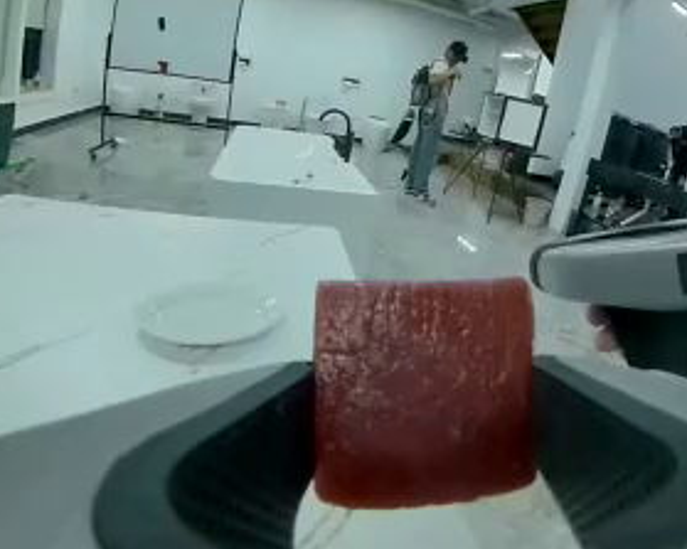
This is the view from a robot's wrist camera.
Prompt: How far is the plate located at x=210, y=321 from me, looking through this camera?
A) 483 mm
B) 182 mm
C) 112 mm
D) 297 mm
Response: A

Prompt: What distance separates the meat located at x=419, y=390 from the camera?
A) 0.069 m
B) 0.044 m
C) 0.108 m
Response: C

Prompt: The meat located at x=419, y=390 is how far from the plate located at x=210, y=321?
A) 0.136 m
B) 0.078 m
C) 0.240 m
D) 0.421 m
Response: D

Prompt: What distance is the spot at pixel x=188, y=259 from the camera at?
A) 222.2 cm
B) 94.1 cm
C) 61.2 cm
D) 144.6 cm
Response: C

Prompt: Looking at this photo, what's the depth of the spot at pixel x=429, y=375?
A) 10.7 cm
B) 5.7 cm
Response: A

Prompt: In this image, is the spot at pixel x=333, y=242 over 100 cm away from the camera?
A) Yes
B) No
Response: B

